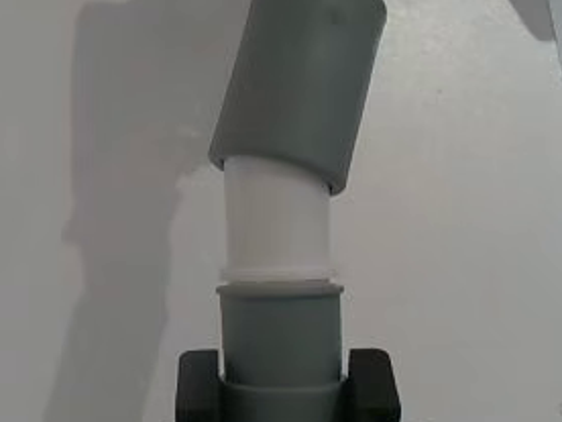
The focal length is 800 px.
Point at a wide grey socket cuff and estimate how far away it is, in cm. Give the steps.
Pixel: (300, 82)
Edges: (236, 58), (367, 89)
Size in pixels = √((367 − 236)² + (89 − 58)²) = 135 px
True size ≈ 2.8 cm
Distance = focal length × true size ÷ size in pixels = 800 × 2.8 ÷ 135 = 16.6 cm
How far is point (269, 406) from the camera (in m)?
0.164
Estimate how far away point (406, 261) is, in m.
0.274
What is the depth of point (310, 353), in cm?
16.5
